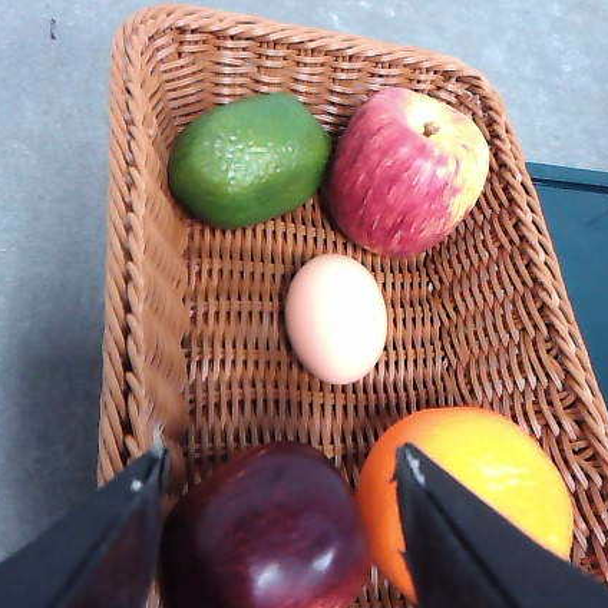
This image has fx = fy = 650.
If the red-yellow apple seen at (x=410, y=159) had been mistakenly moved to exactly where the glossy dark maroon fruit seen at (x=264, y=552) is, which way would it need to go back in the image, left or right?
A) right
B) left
A
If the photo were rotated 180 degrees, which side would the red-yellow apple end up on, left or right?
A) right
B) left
B
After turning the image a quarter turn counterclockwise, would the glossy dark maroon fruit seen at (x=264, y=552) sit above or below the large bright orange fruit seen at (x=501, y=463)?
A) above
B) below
B
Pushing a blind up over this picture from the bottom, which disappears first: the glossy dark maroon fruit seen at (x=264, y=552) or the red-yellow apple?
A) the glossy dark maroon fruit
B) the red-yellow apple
A
